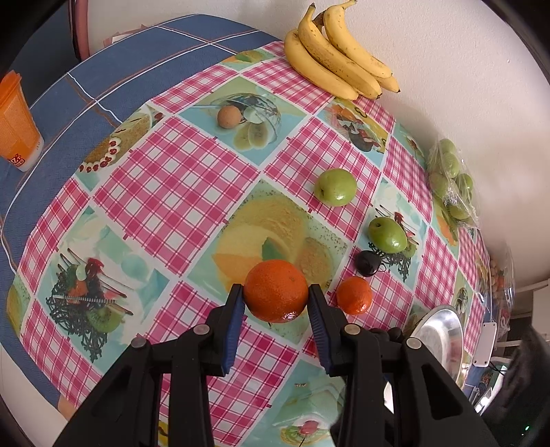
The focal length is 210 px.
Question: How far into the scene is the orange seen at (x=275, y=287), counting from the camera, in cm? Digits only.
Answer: 10.5

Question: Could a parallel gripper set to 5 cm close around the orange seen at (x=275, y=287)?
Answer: yes

